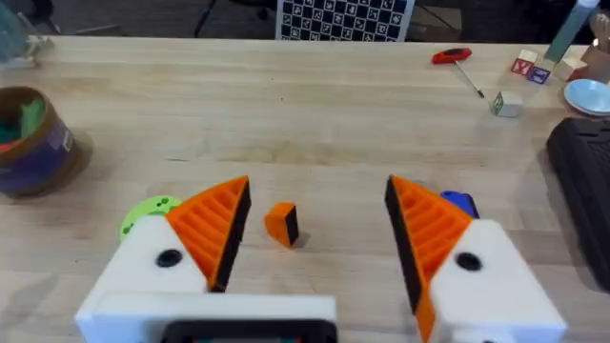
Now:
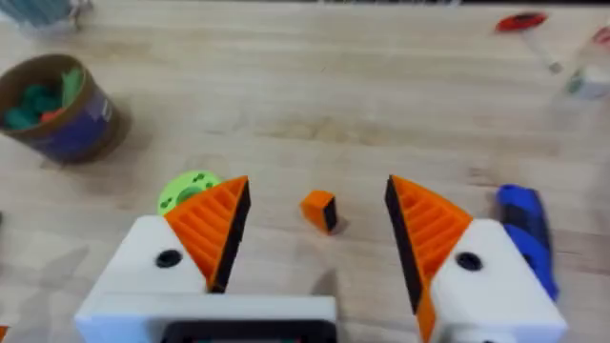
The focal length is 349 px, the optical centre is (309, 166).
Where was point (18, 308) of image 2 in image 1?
out of view
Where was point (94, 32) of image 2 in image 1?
[53, 69]
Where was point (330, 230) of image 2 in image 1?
[291, 243]
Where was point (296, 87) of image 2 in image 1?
[256, 115]
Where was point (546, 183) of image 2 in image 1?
[478, 190]
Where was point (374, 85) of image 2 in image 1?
[327, 112]
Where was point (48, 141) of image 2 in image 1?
[3, 172]
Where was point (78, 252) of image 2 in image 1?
[33, 285]
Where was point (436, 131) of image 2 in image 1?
[384, 150]
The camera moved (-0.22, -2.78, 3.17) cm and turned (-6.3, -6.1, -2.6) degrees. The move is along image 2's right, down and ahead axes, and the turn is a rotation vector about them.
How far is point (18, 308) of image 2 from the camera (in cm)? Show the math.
Same point in image 1: out of view, so can't triangulate
Depth by eye ~ 42.0 cm
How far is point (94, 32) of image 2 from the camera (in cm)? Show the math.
Same point in image 1: (53, 69)
Lens distortion: small
With the camera's turn undone = (53, 69) rotated by (6.3, 6.1, 2.6) degrees = (103, 24)
Parallax in x = 103 - 94 = 9 px, too small to triangulate
Depth by eye ~ 67.4 cm
